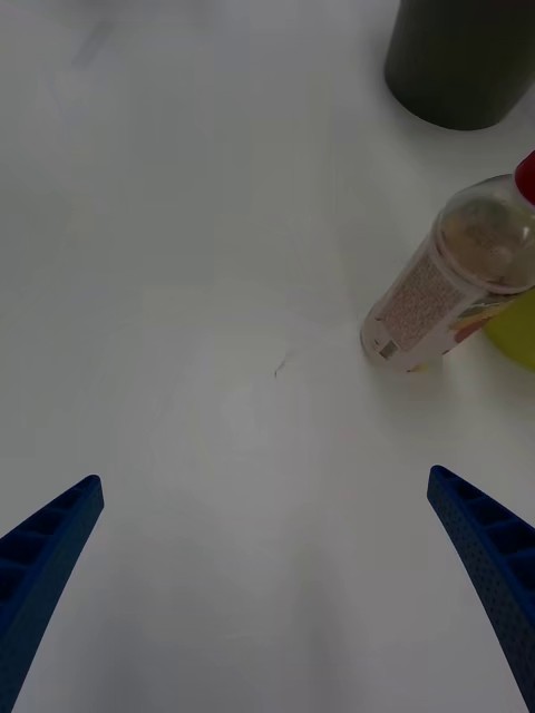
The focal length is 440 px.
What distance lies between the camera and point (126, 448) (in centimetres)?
31.2

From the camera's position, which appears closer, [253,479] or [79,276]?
[253,479]

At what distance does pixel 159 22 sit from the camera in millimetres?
481

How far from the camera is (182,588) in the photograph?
0.28 metres

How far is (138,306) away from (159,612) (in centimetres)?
22.0

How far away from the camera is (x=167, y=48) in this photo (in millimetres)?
468

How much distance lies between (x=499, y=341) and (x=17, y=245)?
41.8 centimetres

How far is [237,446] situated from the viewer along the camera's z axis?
12.77 inches

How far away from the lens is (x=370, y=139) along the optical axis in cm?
46.1

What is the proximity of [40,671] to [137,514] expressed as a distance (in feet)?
0.33

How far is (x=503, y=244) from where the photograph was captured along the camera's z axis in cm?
21.8

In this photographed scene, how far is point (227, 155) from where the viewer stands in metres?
0.42

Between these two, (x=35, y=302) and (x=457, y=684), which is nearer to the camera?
(x=457, y=684)

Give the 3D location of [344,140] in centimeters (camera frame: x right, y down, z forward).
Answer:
(8.6, -22.9, 45.5)

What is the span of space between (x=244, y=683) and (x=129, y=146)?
44.4cm

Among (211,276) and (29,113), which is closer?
(211,276)

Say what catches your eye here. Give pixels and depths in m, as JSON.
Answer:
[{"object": "desk", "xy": [280, 365], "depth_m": 0.353}]

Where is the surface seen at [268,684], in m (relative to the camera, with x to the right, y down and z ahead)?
(0.003, 0.205, 0.273)
